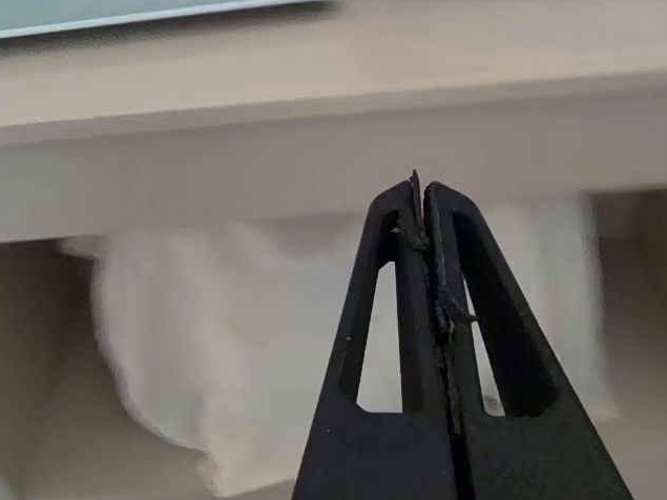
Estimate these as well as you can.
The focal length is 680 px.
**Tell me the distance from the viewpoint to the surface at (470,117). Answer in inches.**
17.1 in

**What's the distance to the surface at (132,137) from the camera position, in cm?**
43.9 cm

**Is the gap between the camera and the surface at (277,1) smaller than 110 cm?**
Yes

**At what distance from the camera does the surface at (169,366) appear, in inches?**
29.0 in

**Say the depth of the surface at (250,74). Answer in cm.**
44.5 cm

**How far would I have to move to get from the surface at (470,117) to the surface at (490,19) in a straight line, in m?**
0.089 m

